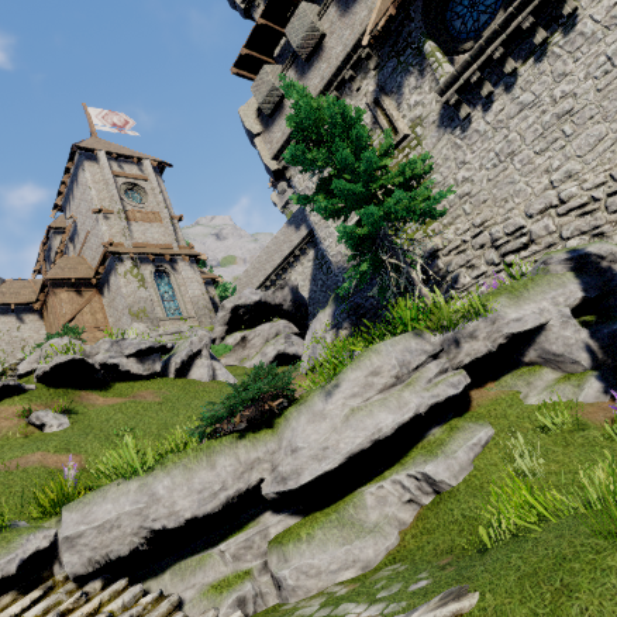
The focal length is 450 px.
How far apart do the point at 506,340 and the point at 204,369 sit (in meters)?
13.6

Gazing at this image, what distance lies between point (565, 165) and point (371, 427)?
10872 millimetres

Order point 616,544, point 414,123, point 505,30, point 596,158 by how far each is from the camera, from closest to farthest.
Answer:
point 616,544, point 596,158, point 505,30, point 414,123

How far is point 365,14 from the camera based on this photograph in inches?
691

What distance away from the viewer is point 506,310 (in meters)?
8.32

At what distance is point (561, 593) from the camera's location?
313cm

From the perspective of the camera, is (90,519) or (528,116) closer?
(90,519)

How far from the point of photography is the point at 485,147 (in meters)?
14.9

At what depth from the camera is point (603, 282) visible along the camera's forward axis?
8.65 meters

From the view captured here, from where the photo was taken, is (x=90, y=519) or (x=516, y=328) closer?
(x=90, y=519)

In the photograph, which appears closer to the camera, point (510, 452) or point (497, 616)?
point (497, 616)

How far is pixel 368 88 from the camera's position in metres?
18.1

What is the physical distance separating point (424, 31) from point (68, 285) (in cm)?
2543

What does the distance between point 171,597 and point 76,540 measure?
1716 mm

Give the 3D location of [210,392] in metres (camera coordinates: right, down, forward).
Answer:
(-3.83, 3.31, 17.51)

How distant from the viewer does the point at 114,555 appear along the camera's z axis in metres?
6.63

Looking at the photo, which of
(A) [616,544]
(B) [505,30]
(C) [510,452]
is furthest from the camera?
(B) [505,30]

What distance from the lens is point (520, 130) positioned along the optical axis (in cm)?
1406

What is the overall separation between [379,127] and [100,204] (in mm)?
21671

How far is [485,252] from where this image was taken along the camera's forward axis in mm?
14510

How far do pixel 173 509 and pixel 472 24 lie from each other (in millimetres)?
17439

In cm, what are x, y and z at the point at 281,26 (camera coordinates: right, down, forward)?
(-169, -1741, 2865)

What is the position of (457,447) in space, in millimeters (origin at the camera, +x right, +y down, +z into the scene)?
(2211, 2072, 6624)
